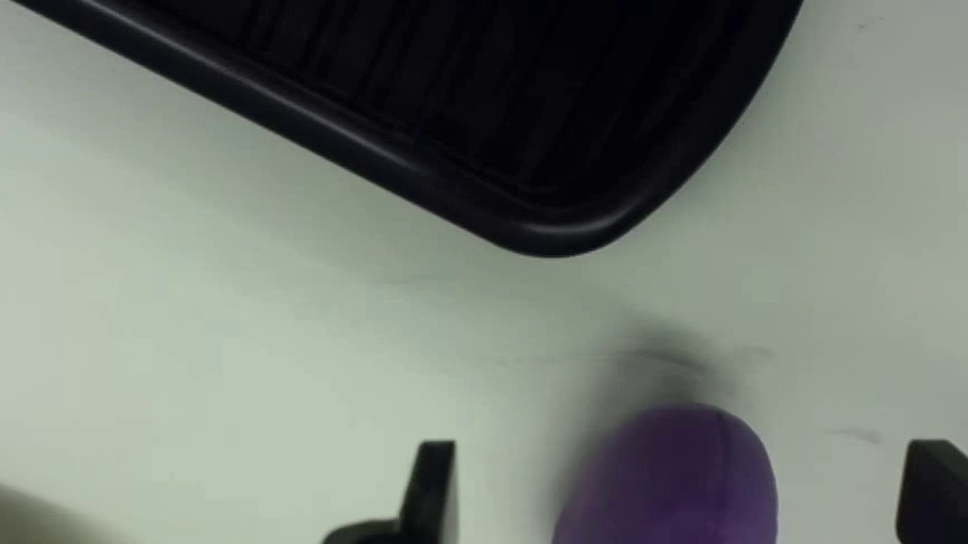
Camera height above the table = 0.257 m
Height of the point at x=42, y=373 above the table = 0.000 m
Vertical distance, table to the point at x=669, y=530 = 0.062 m
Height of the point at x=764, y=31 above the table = 0.024 m
